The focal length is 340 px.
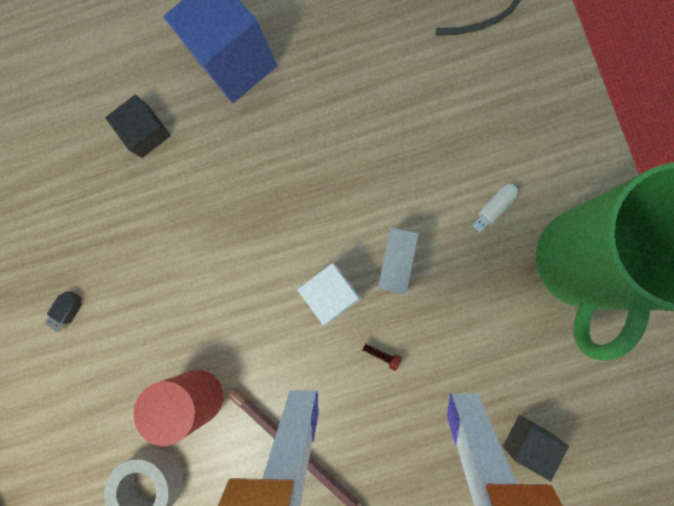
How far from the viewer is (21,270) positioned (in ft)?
1.062

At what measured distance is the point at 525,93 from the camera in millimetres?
285

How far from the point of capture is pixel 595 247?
18.7 cm

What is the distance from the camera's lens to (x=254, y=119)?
31.5 cm

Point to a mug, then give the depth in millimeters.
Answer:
[660, 245], 230 millimeters

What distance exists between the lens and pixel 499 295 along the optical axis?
26.3cm

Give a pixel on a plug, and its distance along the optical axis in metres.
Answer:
[495, 207], 0.264 metres

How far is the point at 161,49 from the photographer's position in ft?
1.107

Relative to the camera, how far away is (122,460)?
28.5 centimetres

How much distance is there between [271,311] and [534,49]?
311 millimetres

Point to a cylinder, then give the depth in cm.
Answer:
[177,407], 24.2 cm

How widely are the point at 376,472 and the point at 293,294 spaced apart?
0.515 ft

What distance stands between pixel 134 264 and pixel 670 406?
447mm

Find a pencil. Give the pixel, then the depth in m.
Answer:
(314, 464), 0.256 m

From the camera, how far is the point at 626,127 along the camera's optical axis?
0.982 m

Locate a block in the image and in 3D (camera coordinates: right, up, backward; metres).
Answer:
(398,260), at (0.047, -0.007, -0.251)

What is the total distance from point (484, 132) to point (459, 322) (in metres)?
0.159

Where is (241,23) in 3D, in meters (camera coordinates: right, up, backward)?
(-0.067, 0.164, -0.271)

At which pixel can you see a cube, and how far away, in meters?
[329,294], 0.250 meters

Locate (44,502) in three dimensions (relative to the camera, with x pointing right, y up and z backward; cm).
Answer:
(-24.2, -21.0, -28.9)
